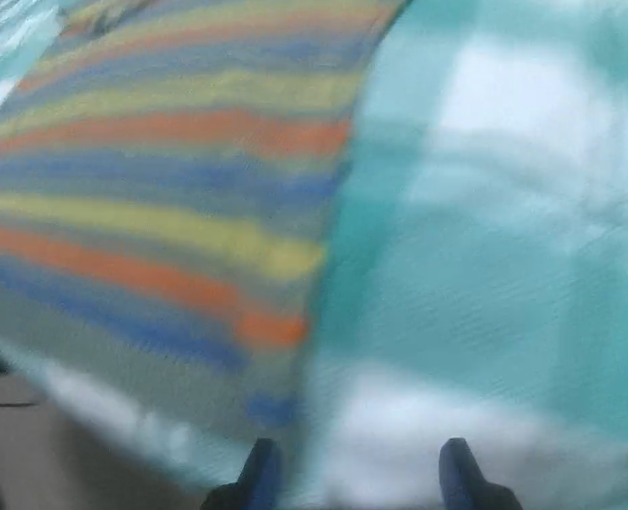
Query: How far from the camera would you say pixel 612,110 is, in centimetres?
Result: Estimated at 16.4 cm.
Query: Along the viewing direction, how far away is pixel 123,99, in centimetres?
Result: I'd estimate 25.1 cm.
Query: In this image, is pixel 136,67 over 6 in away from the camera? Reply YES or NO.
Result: YES
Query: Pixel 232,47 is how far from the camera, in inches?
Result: Somewhere near 9.3 in.
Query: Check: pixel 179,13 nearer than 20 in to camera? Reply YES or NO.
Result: YES
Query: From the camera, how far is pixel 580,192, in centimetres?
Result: I'd say 14.7 cm.
